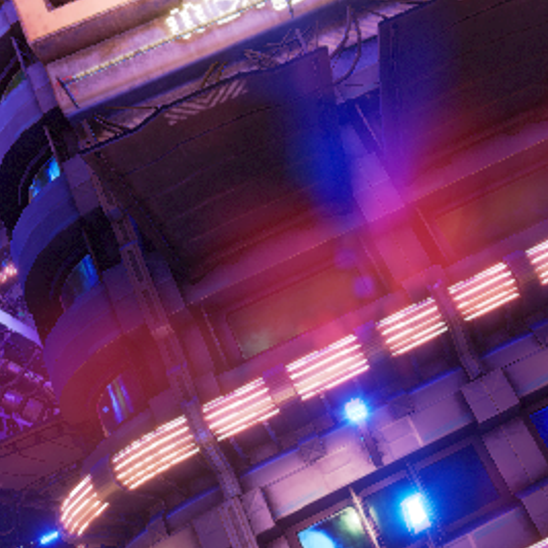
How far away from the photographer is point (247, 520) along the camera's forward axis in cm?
1159

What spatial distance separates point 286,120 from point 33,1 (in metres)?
7.48

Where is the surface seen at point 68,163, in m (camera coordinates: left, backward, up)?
(4.44, -15.60, 2.41)

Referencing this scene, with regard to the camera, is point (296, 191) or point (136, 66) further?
point (136, 66)

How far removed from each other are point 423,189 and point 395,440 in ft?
17.6

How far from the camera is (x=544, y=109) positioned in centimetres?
1387

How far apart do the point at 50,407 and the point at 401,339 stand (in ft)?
73.7

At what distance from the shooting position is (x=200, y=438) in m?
11.8

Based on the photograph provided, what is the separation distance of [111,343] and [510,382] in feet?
26.3

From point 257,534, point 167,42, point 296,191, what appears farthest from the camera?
point 167,42

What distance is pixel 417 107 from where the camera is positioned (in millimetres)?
12678

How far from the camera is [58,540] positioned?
38.6 m

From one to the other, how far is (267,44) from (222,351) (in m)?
7.16

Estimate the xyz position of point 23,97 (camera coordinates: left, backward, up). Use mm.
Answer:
(5828, -17004, 4156)

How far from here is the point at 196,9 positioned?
15.6m

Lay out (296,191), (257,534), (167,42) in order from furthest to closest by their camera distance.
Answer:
(167,42)
(296,191)
(257,534)

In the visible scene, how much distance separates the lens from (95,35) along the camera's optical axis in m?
15.5

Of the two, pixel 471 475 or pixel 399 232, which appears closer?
pixel 471 475

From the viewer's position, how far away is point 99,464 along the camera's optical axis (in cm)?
1243

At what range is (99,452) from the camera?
13.7 m

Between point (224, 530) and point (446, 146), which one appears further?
point (446, 146)

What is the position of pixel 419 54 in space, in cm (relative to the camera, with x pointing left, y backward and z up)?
(-258, -1139, 378)

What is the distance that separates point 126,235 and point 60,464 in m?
10.4
